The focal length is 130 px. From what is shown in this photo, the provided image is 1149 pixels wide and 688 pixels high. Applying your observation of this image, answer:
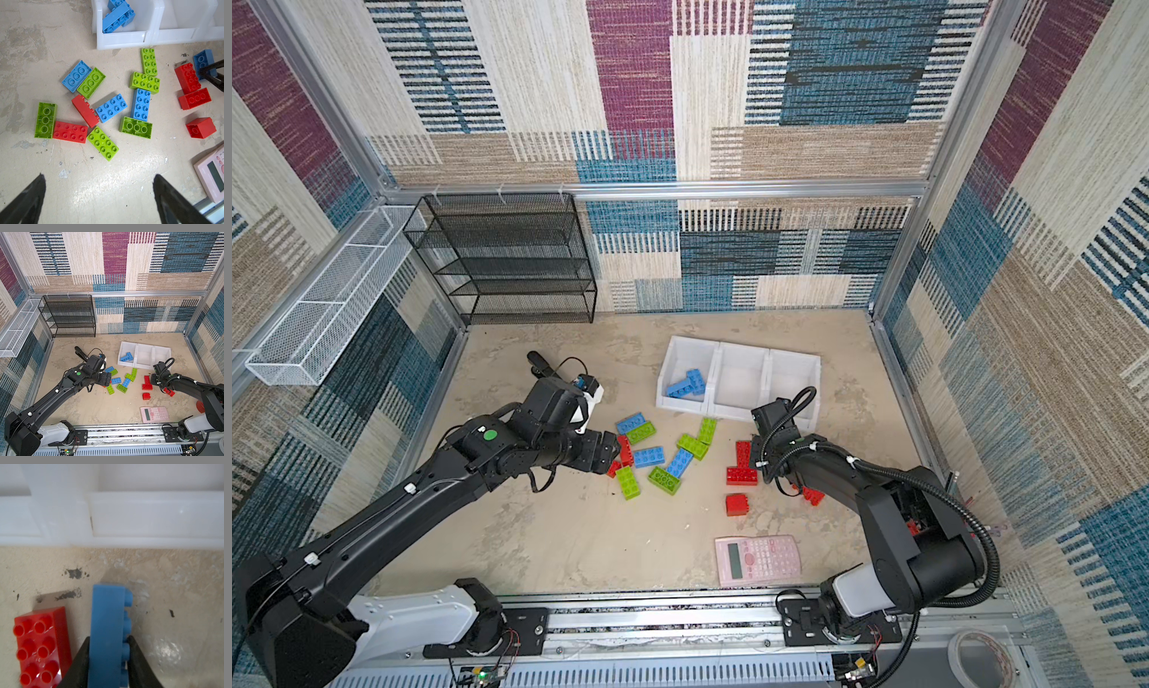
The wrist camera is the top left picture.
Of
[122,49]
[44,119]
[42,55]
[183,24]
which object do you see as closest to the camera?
[44,119]

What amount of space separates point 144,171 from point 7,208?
268 mm

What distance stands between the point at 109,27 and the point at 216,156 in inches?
14.21

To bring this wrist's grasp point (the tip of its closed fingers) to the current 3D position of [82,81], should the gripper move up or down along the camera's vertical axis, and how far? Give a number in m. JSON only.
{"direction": "up", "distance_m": 0.108}

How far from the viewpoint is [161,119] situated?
310 millimetres

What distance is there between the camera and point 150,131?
276 millimetres

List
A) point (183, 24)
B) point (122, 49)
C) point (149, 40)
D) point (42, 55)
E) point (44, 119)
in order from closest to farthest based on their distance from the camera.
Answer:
point (44, 119)
point (42, 55)
point (149, 40)
point (122, 49)
point (183, 24)

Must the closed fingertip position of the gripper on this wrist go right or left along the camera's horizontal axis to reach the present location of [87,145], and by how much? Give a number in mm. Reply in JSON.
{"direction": "left", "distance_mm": 42}

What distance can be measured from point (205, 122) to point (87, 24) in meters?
0.340

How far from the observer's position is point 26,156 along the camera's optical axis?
0.232 m

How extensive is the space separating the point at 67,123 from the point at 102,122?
2.73 inches

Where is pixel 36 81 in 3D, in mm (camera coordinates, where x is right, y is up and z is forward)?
(-162, 60, 249)

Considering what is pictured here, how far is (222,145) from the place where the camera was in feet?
1.097

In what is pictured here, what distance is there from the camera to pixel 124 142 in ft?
0.928

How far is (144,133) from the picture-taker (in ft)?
0.924

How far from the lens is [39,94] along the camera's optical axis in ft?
0.814

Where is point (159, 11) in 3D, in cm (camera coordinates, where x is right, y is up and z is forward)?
(9.0, 18.1, 24.6)

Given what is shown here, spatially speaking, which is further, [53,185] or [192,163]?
[192,163]

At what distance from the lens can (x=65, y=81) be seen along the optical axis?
0.257 m

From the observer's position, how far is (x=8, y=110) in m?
0.231

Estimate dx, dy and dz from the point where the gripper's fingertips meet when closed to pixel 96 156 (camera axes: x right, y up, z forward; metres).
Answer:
(-0.024, -0.038, 0.170)

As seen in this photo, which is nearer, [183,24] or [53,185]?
[53,185]

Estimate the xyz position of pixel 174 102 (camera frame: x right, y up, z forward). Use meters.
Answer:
(0.148, 0.023, 0.322)

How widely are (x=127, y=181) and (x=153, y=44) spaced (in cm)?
28.8

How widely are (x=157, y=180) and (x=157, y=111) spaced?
0.764 feet

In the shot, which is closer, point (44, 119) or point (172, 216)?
point (172, 216)

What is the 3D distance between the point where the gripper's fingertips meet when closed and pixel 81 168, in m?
0.179
